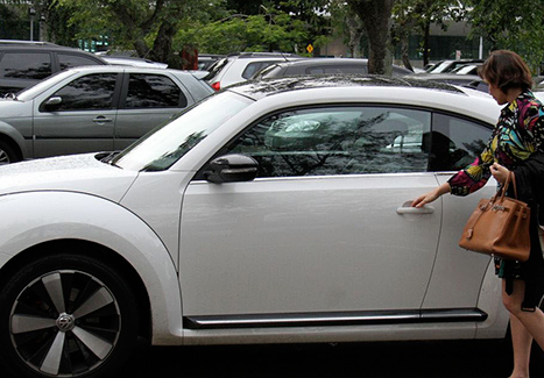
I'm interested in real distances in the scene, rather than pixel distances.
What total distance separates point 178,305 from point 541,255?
184cm

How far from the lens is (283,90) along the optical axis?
5422 millimetres

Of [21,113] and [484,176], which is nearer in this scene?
[484,176]

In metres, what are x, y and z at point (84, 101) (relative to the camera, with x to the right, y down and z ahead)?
(-2.55, -1.19, 13.24)

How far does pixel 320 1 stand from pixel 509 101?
15.2 metres

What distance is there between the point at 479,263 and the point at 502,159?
24.8 inches

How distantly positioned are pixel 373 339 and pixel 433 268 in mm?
495

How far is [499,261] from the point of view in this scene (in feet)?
16.1

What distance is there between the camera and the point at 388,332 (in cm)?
516

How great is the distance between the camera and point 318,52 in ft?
166

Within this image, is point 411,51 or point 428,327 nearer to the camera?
point 428,327

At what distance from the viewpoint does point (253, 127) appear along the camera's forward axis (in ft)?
17.1

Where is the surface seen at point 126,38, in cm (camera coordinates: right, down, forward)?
(-417, -430, 2778)

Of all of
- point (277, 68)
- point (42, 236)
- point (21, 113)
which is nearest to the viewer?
point (42, 236)

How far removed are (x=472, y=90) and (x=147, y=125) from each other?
7.89m

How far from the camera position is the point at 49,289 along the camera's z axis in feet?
16.1

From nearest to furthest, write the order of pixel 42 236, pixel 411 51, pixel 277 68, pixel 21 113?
pixel 42 236, pixel 21 113, pixel 277 68, pixel 411 51

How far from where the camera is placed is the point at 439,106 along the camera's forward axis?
5.33m

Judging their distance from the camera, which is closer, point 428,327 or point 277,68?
point 428,327

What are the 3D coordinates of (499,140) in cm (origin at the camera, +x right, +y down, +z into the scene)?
(115, -25, 491)

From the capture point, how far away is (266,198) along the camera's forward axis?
504 cm

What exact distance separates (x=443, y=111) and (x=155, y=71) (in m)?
8.66

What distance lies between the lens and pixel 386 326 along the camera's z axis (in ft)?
16.9
